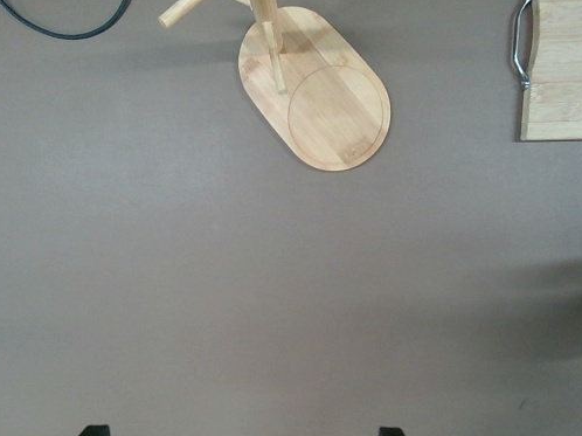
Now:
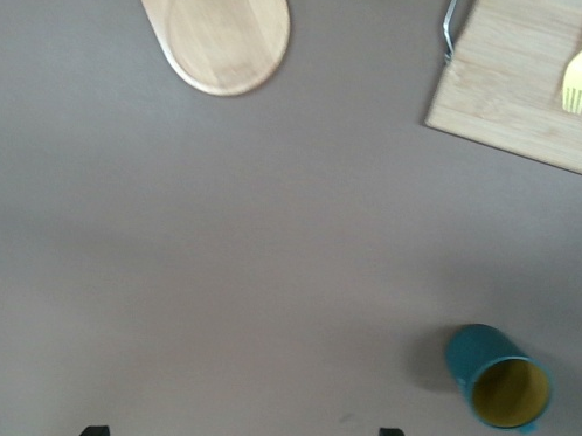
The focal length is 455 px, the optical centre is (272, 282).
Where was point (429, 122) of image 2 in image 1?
[525, 137]
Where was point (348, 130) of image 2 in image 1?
[458, 164]
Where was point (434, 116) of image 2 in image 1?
[528, 132]
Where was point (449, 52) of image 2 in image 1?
[525, 79]
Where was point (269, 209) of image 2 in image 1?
[409, 248]
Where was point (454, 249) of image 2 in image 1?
[574, 232]
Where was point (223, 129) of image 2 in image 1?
[354, 195]
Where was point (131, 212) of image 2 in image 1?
[292, 285]
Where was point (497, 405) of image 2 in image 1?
out of view
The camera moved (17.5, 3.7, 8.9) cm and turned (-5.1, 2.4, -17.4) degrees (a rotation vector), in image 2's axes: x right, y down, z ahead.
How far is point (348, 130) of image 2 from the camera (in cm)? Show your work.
Same point in image 1: (458, 164)
Lens distortion: small
Without the rotation = (458, 164) rotated by (5.1, -2.4, 17.4) degrees = (473, 182)
Disparity in x = 473 - 348 = 125 px
Pixels from centre = 473 - 272 = 201 px
Depth = (focal length × move right - pixels from centre × move ahead) / disparity = (455 × 17.5 - 201 × 8.9) / 125 = (7962.5 - 1788.9) / 125 = 6173.6 / 125 = 49.4 cm
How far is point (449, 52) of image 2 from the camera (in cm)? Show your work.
Same point in image 1: (525, 79)
Lens distortion: small
Without the rotation = (525, 79) rotated by (5.1, -2.4, 17.4) degrees = (565, 120)
Disparity in x = 565 - 449 = 116 px
Pixels from centre = 565 - 272 = 293 px
Depth = (focal length × move right - pixels from centre × move ahead) / disparity = (455 × 17.5 - 293 × 8.9) / 116 = (7962.5 - 2607.7) / 116 = 5354.8 / 116 = 46.2 cm
